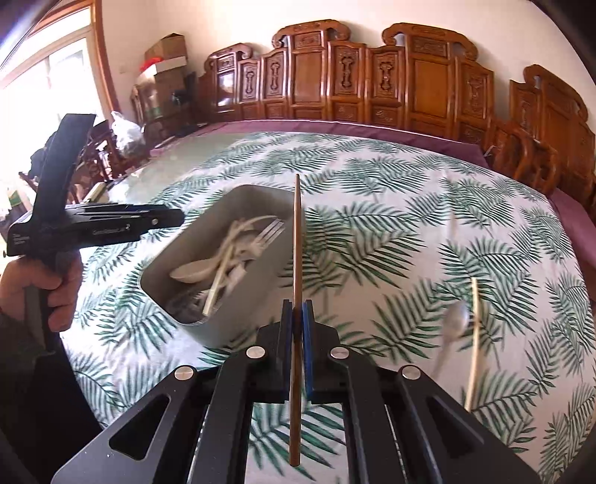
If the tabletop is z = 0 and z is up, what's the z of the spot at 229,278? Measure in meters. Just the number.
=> 0.020
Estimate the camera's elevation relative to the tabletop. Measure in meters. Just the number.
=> 0.208
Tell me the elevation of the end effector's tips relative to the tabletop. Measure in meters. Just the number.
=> 0.091
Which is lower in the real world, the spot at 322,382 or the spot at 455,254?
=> spot at 455,254
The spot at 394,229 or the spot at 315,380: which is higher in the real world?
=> spot at 315,380
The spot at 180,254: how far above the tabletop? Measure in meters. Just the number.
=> 0.032
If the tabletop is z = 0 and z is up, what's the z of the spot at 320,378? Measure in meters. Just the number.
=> 0.127
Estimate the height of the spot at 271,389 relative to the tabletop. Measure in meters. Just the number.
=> 0.130
